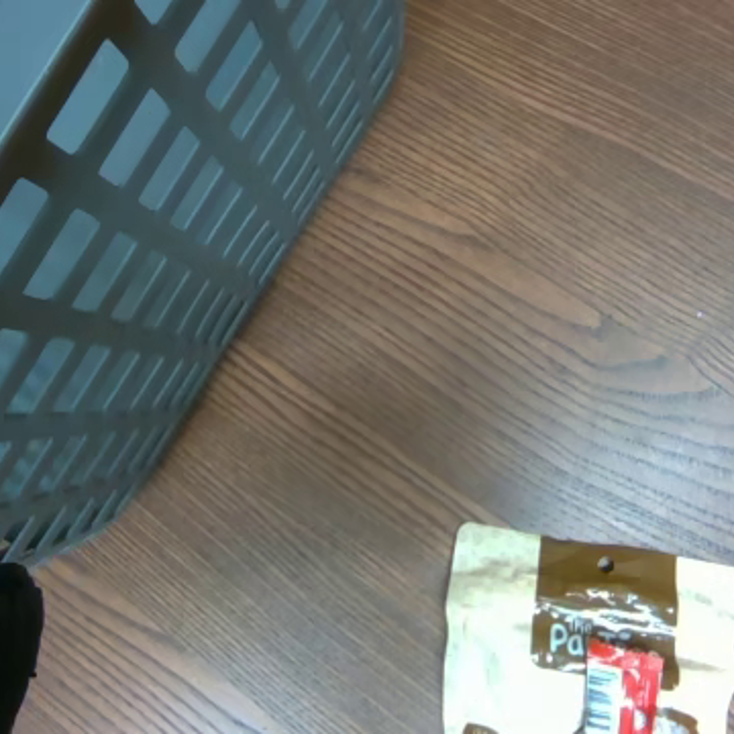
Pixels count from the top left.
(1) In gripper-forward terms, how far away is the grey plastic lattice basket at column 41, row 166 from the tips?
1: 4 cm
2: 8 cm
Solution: 2
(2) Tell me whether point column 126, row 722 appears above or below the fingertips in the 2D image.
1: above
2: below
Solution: 2
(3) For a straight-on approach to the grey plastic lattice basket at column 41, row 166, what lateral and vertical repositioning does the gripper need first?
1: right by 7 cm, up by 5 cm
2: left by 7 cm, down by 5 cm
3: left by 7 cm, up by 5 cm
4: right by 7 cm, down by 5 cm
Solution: 3
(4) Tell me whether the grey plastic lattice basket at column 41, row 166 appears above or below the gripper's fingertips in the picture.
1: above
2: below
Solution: 1
